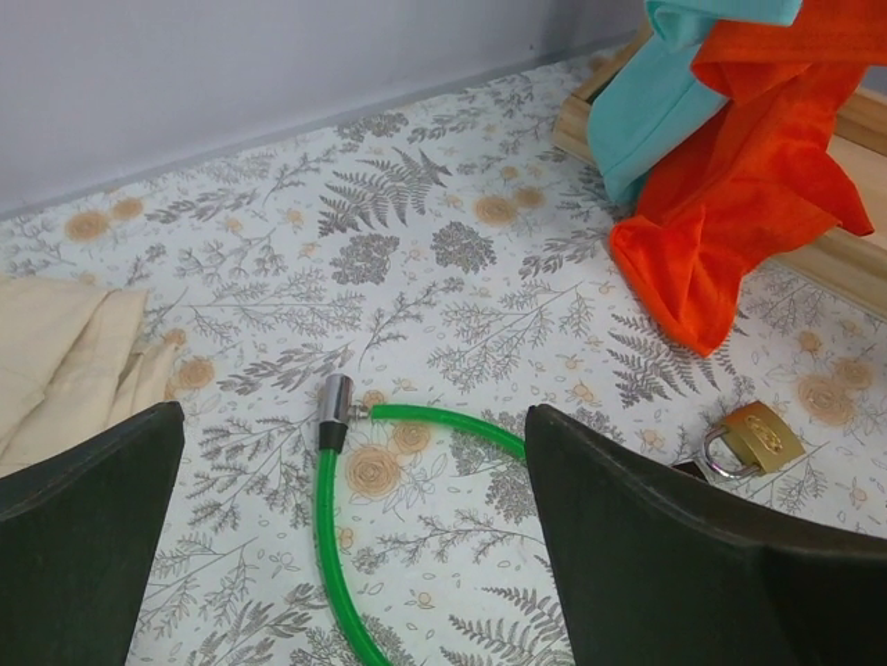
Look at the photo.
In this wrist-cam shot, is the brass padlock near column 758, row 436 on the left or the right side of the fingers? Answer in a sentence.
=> From the hand's current position, the brass padlock near column 758, row 436 is to the right.
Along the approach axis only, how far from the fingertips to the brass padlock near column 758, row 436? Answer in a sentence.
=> The approach-axis offset between the TCP and the brass padlock near column 758, row 436 is 6 inches.
